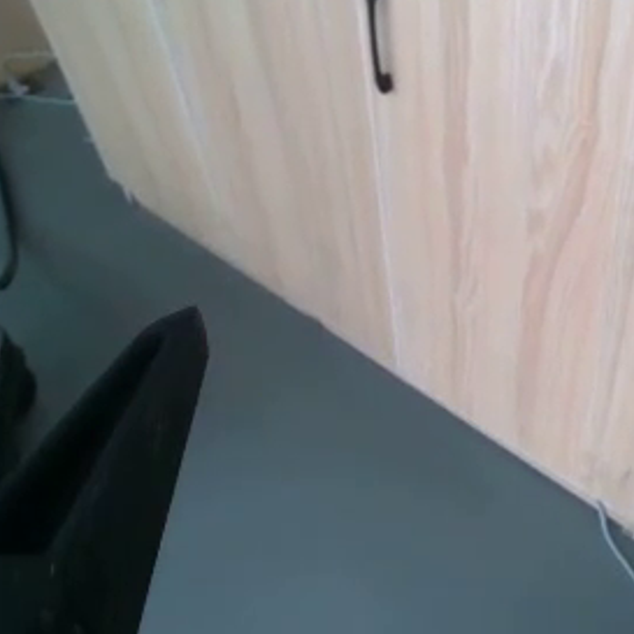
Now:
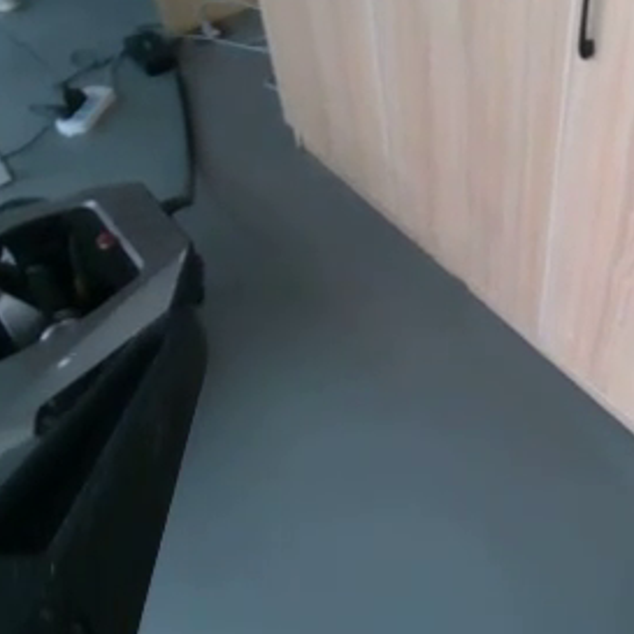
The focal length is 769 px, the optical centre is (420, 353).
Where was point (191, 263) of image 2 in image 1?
[8, 357]
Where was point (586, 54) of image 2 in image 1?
[385, 88]
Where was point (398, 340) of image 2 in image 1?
[258, 392]
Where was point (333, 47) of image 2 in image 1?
[139, 98]
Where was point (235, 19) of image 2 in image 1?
[44, 73]
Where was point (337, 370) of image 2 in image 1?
[199, 435]
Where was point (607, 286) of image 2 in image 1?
[453, 313]
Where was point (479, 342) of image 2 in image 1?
[342, 381]
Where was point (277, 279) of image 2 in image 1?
[122, 347]
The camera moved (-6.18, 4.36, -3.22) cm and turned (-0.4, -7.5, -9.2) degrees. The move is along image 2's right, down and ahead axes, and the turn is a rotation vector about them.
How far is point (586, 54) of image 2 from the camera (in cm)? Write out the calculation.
Match in image 1: (385, 88)
Lens distortion: small
With the camera's turn undone = (385, 88) rotated by (0.4, 7.5, 9.2) degrees = (529, 86)
Shift in x = 529 - 586 = -57 px
Pixels from centre = 529 - 420 = 109 px
Depth = (focal length * move right - pixels from centre * move ahead) / shift = (769 * (-6.18) - 109 * (-3.22)) / (-57) = (-4752.42 - (-350.98)) / (-57) = -4401.44 / (-57) = 77.2 cm
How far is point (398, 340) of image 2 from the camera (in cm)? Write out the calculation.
Match in image 1: (258, 392)
Lens distortion: small
With the camera's turn undone = (258, 392) rotated by (0.4, 7.5, 9.2) degrees = (357, 368)
Shift in x = 357 - 398 = -41 px
Pixels from centre = 357 - 420 = -63 px
Depth = (focal length * move right - pixels from centre * move ahead) / shift = (769 * (-6.18) - (-63) * (-3.22)) / (-41) = (-4752.42 - 202.86) / (-41) = -4955.28 / (-41) = 120.9 cm
